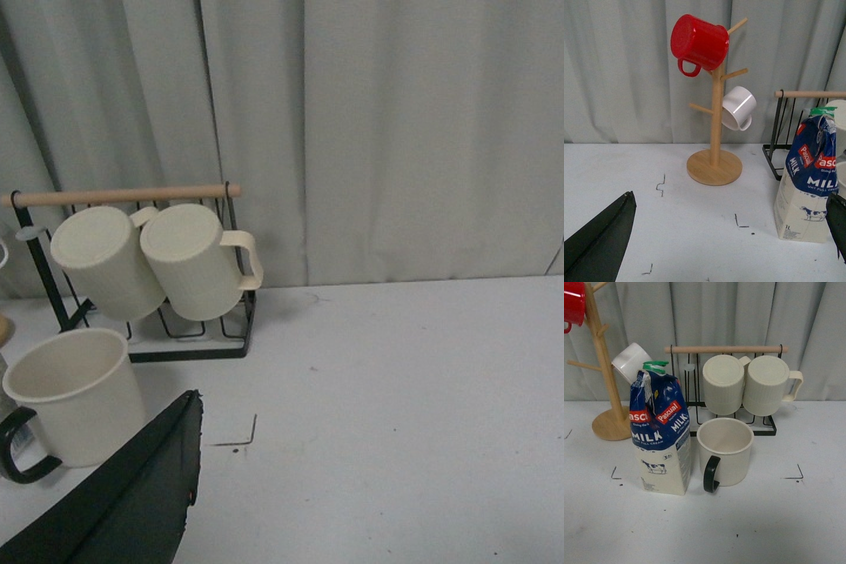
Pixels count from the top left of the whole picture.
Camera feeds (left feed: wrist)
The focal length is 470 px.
<question>how should u move the fingers to reach the cup @ (74, 393) (side, height, depth)
Use cm. Just the number. Positive means right and down and forward.</question>
<answer>-21, 18, 19</answer>
